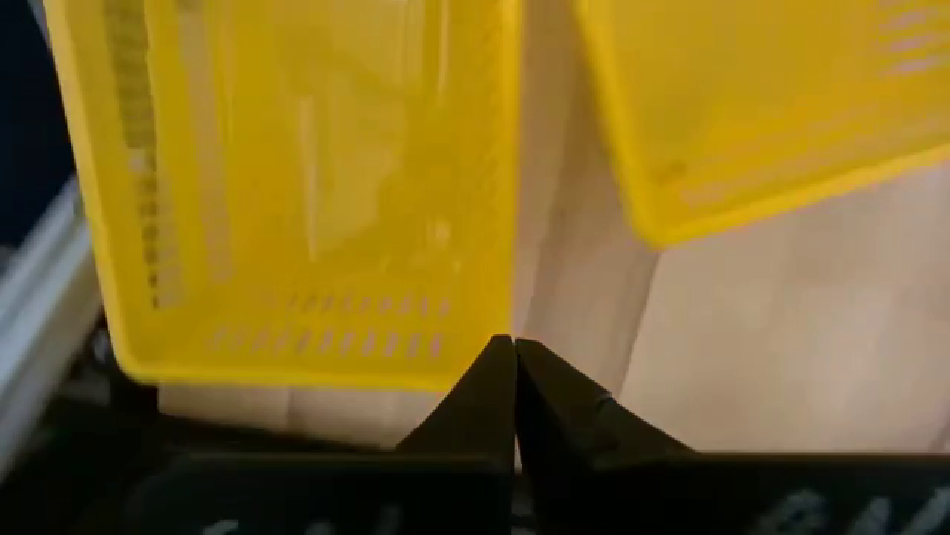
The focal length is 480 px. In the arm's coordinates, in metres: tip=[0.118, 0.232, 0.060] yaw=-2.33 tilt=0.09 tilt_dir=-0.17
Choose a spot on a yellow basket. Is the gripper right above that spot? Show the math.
Yellow basket: pixel (291, 125)
Where the gripper would land: (509, 254)
Offset right in the picture ≈ -0.081 m
Offset up in the picture ≈ 0.050 m
Picture right, in the arm's axes = (cos(yaw), sin(yaw)) = (cos(-2.33), sin(-2.33)) = (-0.688, -0.725)
Picture up, in the arm's axes = (-sin(yaw), cos(yaw)) = (0.725, -0.688)
Move = offset right · picture right + offset up · picture up = -0.081 · (-0.688, -0.725) + 0.050 · (0.725, -0.688) = (0.092, 0.024) m
Goal = tip + move = (0.118, 0.232) + (0.092, 0.024) = (0.210, 0.256) m
Length of the move = √(0.092² + 0.024²) = 0.095 m
Lined up (within 0.02 m)? 0.095 ≥ 0.02, so no
